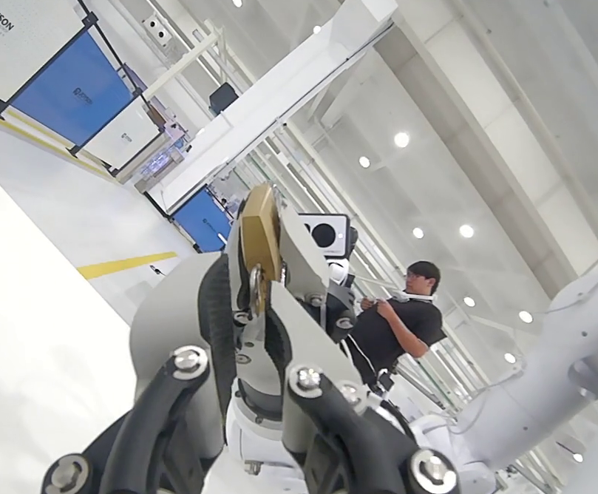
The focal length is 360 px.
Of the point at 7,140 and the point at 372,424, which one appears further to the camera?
the point at 7,140

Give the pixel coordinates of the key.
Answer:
(259, 284)

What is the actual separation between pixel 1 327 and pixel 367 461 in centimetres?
41.5

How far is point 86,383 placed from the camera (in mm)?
380

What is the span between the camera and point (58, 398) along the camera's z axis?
322 millimetres

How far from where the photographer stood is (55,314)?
427 millimetres

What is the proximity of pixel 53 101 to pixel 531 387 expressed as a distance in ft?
13.34

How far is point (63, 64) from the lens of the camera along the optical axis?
115.86 inches

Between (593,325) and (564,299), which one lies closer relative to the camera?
(593,325)

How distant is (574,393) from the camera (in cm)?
42.0

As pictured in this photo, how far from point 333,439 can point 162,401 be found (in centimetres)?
3.9

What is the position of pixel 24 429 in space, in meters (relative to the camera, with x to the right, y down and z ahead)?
(-0.236, 0.155, 0.261)

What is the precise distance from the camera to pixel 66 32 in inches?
106.34

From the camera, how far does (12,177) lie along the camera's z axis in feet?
6.91

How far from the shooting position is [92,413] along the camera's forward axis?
13.85 inches

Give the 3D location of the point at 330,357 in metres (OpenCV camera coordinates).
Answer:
(0.009, 0.031, 0.097)

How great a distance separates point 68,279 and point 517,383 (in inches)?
26.08

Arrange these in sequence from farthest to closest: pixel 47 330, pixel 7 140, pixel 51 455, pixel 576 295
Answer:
pixel 7 140 → pixel 576 295 → pixel 47 330 → pixel 51 455
